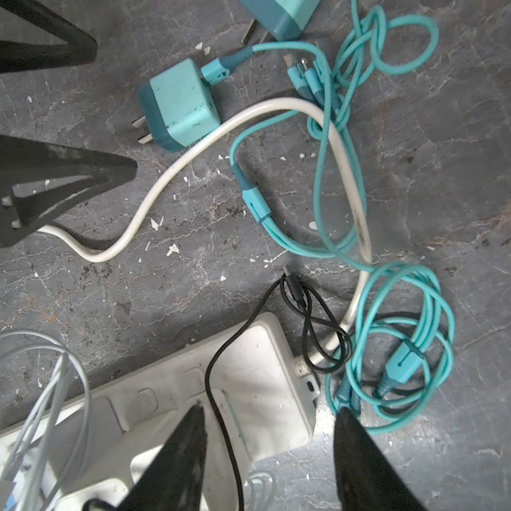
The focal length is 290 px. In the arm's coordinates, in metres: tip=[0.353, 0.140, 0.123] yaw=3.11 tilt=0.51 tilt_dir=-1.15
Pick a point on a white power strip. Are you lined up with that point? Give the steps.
White power strip: at (269, 414)
Where the gripper would land: (301, 336)
Gap right in the picture ≈ -0.020 m
Gap up in the picture ≈ -0.046 m
Picture right, in the arm's axes = (cos(yaw), sin(yaw)) = (cos(3.11), sin(3.11)) = (-1.000, 0.032)
Picture up, in the arm's axes = (-sin(yaw), cos(yaw)) = (-0.032, -1.000)
Move = gap right × picture right + gap up × picture up = -0.020 × (-1.000, 0.032) + (-0.046) × (-0.032, -1.000) = (0.021, 0.045) m
Goal = tip + move = (0.353, 0.140) + (0.021, 0.045) = (0.374, 0.185) m
Distance to move = √(0.021² + 0.045²) = 0.050 m
Lined up (within 0.02 m)? 0.050 ≥ 0.02, so no
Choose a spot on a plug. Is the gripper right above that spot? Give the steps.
Plug: at (286, 22)
Where the gripper would land: (301, 336)
Gap right in the picture ≈ -0.007 m
Gap up in the picture ≈ 0.182 m
Picture right, in the arm's axes = (cos(yaw), sin(yaw)) = (cos(3.11), sin(3.11)) = (-1.000, 0.032)
Picture up, in the arm's axes = (-sin(yaw), cos(yaw)) = (-0.032, -1.000)
Move = gap right × picture right + gap up × picture up = -0.007 × (-1.000, 0.032) + 0.182 × (-0.032, -1.000) = (0.001, -0.182) m
Goal = tip + move = (0.353, 0.140) + (0.001, -0.182) = (0.354, -0.042) m
Distance to move = √(0.001² + (-0.182)²) = 0.182 m
Lined up (within 0.02 m)? 0.182 ≥ 0.02, so no
